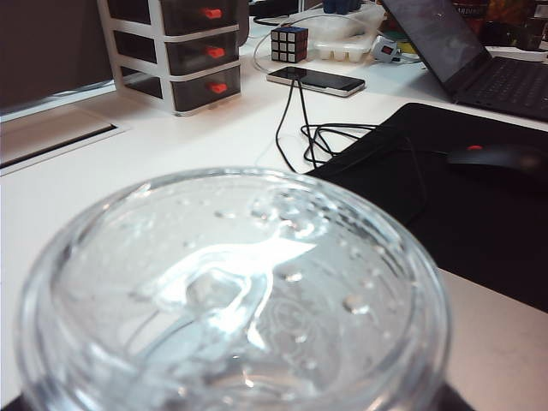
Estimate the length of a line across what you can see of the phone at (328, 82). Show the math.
Actual size ≈ 16.4 cm
Endpoints: (272, 72), (360, 89)
Size in the image = √((360 − 272)² + (89 − 72)²) = 90 px
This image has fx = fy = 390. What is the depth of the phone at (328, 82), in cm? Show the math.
Distance = focal length × actual size ÷ size in the image = 390 × 16.4 ÷ 90 = 71.1 cm
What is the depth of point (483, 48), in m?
0.79
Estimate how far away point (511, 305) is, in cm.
24.5
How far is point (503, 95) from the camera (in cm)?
60.1
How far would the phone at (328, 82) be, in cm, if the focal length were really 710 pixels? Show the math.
Distance = focal length × actual size ÷ size in the image = 710 × 16.4 ÷ 90 = 129.4 cm
